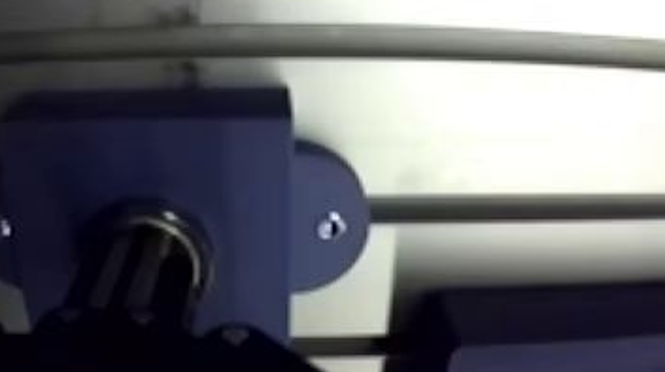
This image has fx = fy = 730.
> dist point <607, 46> to point <531, 248> in cm?
6.7 cm
> Between point <320, 17> and point <169, 161>, what's the distance in cm?
5.4 cm
> Of point <169, 161> and point <531, 248>, which lies nearer to the camera?
Point <169, 161>
> depth of point <371, 140>
Measure in cm.
20.2 cm
> Estimate depth: point <607, 46>. Measure in cm.
20.2 cm
> Find the distance between point <486, 204> and the camera. Measure in cm.
22.1 cm
